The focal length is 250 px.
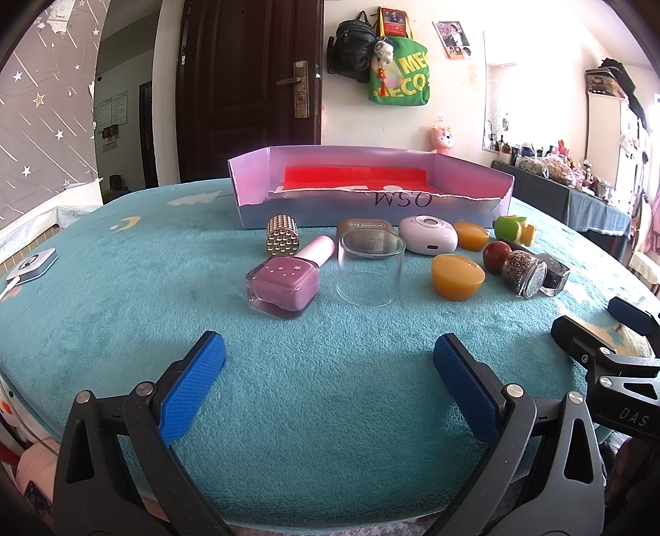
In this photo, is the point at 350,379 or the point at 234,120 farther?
the point at 234,120

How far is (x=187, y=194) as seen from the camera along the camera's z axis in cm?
39.0

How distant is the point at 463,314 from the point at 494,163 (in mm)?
1644

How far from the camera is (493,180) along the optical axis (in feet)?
0.888

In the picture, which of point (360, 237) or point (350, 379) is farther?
point (360, 237)

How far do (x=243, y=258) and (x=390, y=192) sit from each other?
137mm

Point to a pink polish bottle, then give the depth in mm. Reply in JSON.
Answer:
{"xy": [285, 285], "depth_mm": 127}

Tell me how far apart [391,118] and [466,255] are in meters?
1.282

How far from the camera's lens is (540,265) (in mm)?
131

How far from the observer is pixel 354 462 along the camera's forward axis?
65 mm

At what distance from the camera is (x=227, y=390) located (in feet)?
0.293

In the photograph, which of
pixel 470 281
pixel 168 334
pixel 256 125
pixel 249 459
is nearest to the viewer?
pixel 249 459

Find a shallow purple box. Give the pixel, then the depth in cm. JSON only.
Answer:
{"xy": [466, 210], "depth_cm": 23.8}

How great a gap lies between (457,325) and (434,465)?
3.13 inches

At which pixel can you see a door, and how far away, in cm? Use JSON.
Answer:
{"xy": [248, 91], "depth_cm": 90.1}

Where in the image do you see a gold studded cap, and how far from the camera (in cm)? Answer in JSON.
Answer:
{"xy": [281, 236], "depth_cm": 18.4}

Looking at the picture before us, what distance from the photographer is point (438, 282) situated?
0.468ft

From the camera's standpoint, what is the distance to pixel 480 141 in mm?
1247

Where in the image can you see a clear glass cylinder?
(370, 270)

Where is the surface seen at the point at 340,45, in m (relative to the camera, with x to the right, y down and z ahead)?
(0.058, -0.991, 0.847)

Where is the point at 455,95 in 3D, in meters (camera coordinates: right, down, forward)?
(0.748, -0.983, 1.110)

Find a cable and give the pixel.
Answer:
[10,285]

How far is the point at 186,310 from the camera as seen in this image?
131 mm
